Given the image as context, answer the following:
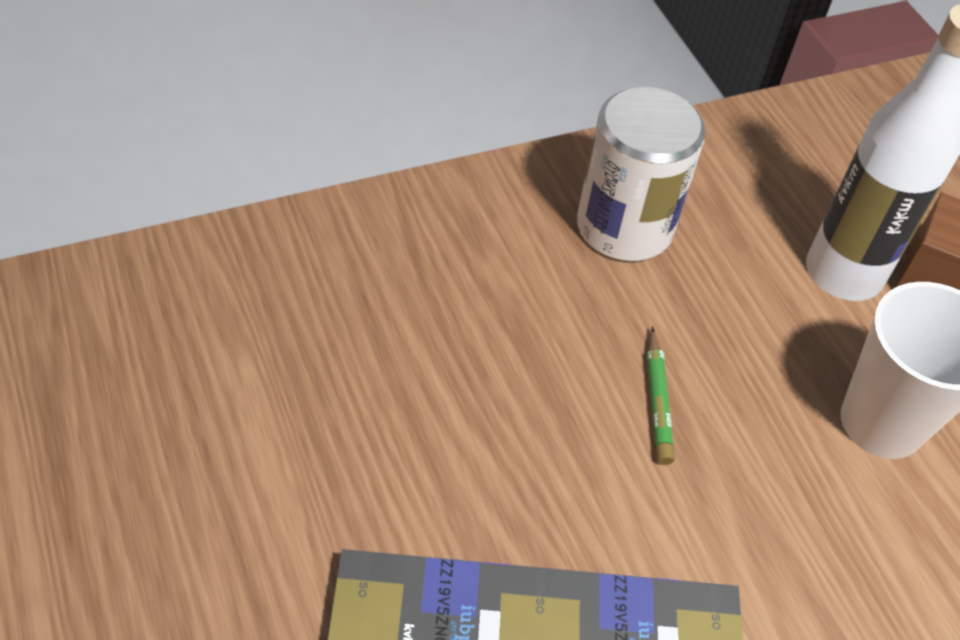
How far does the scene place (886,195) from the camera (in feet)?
2.471

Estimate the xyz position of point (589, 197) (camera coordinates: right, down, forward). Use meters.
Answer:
(0.079, -0.088, 0.819)

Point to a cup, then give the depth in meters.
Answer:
[893,392], 0.697 meters

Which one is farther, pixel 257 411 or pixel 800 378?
pixel 800 378

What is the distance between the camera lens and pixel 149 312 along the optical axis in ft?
2.571

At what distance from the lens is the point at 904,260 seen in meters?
0.866

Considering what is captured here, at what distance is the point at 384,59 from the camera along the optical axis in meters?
2.299

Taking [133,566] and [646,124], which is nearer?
[133,566]

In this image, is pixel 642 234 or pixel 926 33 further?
pixel 926 33

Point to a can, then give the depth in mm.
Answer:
(639, 172), 767 mm

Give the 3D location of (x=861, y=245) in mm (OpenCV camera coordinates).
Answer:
(266, -52, 793)

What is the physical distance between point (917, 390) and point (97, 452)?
50.5cm

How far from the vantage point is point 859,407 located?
73.8cm

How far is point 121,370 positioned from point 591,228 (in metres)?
0.344

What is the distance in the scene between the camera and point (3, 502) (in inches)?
27.17

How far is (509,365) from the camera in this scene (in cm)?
77.9

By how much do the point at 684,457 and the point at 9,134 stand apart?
1734 millimetres

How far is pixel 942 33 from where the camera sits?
681 millimetres

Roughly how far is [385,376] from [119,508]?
18.8 centimetres
